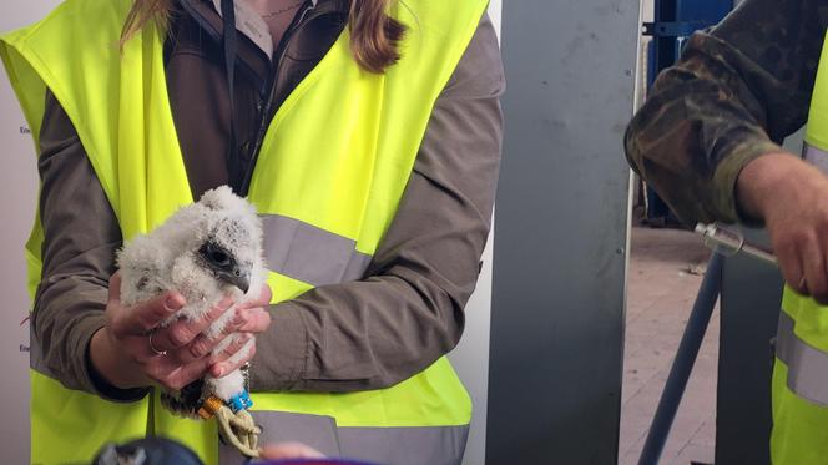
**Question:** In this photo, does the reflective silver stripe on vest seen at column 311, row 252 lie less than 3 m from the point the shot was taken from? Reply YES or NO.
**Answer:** YES

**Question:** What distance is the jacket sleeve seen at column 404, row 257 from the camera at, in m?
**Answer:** approximately 1.90 m

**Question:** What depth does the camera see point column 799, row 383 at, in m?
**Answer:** approximately 1.82 m

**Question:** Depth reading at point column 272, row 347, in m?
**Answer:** approximately 1.80 m

